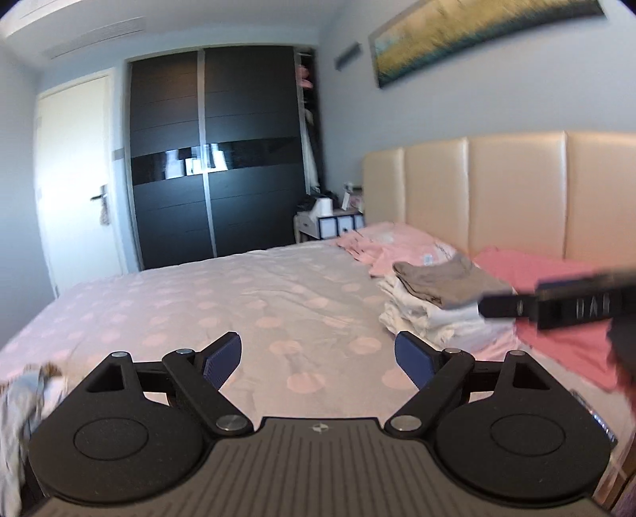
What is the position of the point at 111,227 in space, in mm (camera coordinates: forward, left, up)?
(2072, 1789, 326)

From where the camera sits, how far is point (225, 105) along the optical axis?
223.1 centimetres

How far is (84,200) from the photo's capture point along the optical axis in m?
1.92

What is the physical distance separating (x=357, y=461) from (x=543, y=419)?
47 millimetres

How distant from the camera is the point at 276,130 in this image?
2442 millimetres

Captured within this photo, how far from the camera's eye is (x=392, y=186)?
1612mm

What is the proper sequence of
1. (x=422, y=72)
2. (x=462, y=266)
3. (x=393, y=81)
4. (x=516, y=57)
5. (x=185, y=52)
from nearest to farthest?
(x=462, y=266) < (x=516, y=57) < (x=422, y=72) < (x=393, y=81) < (x=185, y=52)

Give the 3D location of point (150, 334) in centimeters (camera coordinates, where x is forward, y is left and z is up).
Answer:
(75.4, 49.7, -20.2)

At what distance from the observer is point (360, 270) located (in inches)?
47.81

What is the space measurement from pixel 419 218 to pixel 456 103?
62.3 centimetres

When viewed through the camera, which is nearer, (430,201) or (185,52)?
(430,201)

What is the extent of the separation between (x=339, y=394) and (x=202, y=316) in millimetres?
559

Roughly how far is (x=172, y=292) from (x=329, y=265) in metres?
0.69

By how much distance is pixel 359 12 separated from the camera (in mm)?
1586

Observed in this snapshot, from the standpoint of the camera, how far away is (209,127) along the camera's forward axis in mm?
2231

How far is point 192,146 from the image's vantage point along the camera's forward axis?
222.0 centimetres

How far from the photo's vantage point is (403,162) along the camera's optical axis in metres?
1.49

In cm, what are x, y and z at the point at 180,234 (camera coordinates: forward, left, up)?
(236.2, 120.9, 27.1)

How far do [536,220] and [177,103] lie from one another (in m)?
2.65

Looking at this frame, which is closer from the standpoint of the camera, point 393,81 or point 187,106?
point 393,81

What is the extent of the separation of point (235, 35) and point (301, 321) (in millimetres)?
2685

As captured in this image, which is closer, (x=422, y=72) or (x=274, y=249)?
(x=422, y=72)

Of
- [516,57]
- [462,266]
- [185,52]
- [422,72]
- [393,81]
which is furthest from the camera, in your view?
[185,52]
